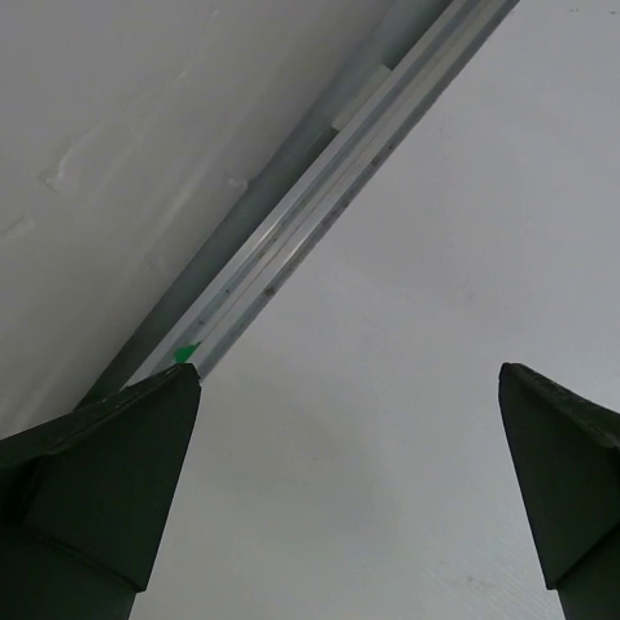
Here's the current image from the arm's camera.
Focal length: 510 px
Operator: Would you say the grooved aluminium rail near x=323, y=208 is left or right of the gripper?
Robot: The answer is left.
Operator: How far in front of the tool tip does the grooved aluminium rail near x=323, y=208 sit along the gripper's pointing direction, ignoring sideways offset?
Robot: Around 0.196 metres forward.
